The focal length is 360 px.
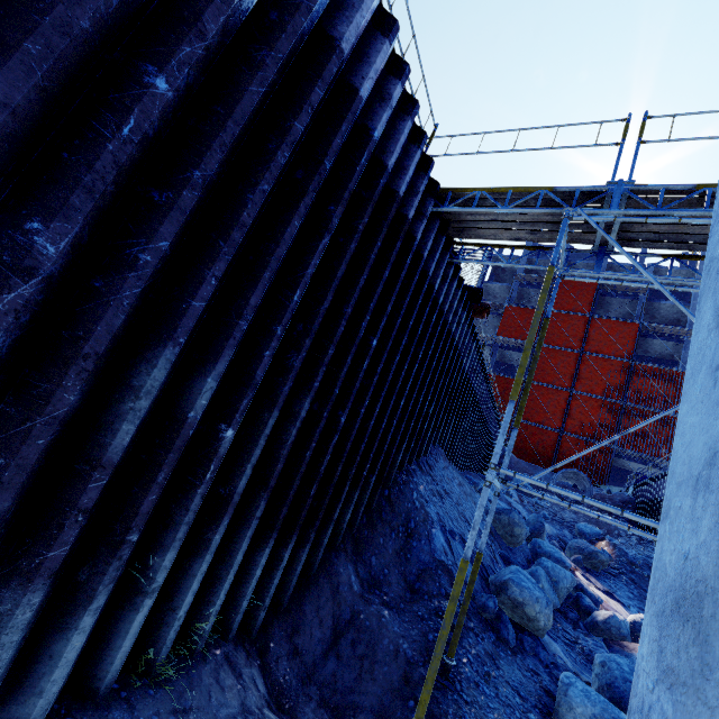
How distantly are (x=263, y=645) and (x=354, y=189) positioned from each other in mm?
6047

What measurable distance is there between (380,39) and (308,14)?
140cm

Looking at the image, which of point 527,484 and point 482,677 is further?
point 527,484

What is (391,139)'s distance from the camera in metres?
5.01

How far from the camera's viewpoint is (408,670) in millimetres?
4961

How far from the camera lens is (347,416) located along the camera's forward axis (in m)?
5.78

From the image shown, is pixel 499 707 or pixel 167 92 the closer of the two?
pixel 167 92

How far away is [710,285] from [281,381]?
3.60m

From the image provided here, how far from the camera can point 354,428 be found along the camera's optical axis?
5797mm

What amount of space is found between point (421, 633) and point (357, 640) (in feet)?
3.42

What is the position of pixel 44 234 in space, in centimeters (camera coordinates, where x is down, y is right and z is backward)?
(-72, -181, -206)

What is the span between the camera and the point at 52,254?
211 cm

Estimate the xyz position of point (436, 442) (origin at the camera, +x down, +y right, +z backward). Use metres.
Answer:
(2.33, 2.18, -10.16)

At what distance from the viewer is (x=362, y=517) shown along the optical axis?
6.96 metres

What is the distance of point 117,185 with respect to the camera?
237 centimetres

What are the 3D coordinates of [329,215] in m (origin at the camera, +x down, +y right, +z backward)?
(-1.68, -0.35, -4.19)

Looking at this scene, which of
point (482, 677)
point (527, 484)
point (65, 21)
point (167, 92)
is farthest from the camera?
point (527, 484)

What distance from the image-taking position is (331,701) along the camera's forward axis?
179 inches

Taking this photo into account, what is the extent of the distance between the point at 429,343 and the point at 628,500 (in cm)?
2216

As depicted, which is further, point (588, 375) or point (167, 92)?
point (588, 375)

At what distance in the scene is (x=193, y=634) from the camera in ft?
12.6

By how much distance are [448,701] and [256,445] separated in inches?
166

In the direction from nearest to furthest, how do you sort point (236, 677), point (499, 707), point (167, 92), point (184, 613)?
point (167, 92), point (184, 613), point (236, 677), point (499, 707)
